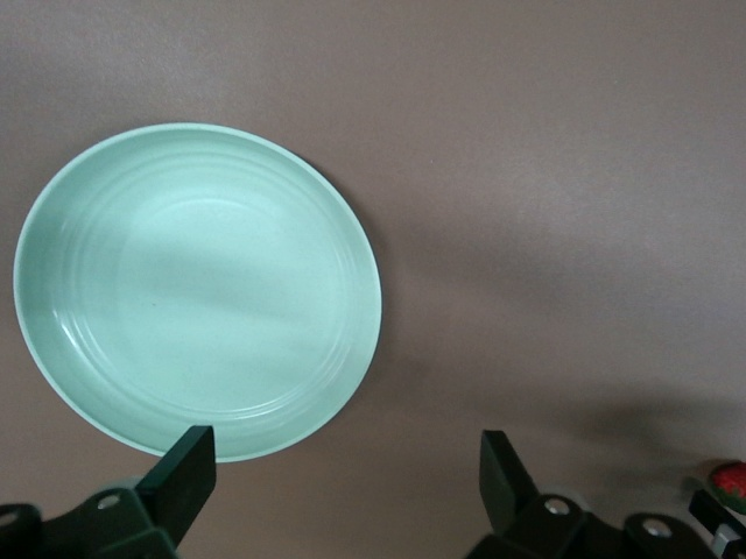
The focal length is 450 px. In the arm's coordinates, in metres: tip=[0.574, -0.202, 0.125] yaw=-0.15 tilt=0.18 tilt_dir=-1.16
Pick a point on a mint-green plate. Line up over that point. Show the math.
Mint-green plate: at (198, 285)
Where the gripper would land: (341, 340)
Offset right in the image: about -0.084 m
Offset up in the image: about 0.036 m
Image right, in the arm's axes = (cos(yaw), sin(yaw)) = (cos(-0.15), sin(-0.15)) = (0.989, -0.149)
Image up, in the arm's axes = (-sin(yaw), cos(yaw)) = (0.149, 0.989)
Move = offset right * image right + offset up * image up = -0.084 * (0.989, -0.149) + 0.036 * (0.149, 0.989) = (-0.078, 0.048) m
Goal = tip + move = (0.574, -0.202) + (-0.078, 0.048) = (0.496, -0.154) m
Length of the move = sqrt((-0.078)^2 + 0.048^2) = 0.092 m
Already lined up (within 0.02 m)? 0.092 >= 0.02, so no
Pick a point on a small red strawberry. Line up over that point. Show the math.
Small red strawberry: at (726, 480)
Where the gripper would land: (341, 340)
Offset right in the image: about 0.283 m
Offset up in the image: about -0.127 m
Image right, in the arm's axes = (cos(yaw), sin(yaw)) = (cos(-0.15), sin(-0.15)) = (0.989, -0.149)
Image up, in the arm's axes = (-sin(yaw), cos(yaw)) = (0.149, 0.989)
Move = offset right * image right + offset up * image up = 0.283 * (0.989, -0.149) + (-0.127) * (0.149, 0.989) = (0.261, -0.168) m
Goal = tip + move = (0.574, -0.202) + (0.261, -0.168) = (0.835, -0.370) m
Length of the move = sqrt(0.261^2 + (-0.168)^2) = 0.310 m
Already lined up (within 0.02 m)? 0.310 >= 0.02, so no
